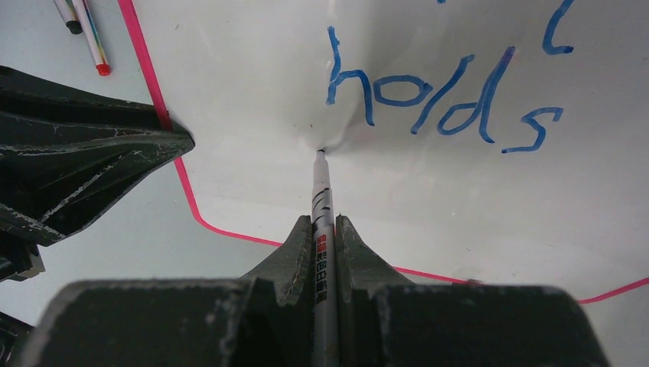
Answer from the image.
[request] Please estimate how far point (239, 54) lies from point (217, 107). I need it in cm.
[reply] About 4 cm
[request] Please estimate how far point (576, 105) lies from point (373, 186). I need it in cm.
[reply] About 11 cm
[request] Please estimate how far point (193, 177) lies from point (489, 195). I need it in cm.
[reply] About 19 cm
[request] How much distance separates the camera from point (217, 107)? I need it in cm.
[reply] About 17 cm
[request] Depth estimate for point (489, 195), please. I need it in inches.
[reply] About 8 in
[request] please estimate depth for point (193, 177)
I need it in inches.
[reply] About 9 in
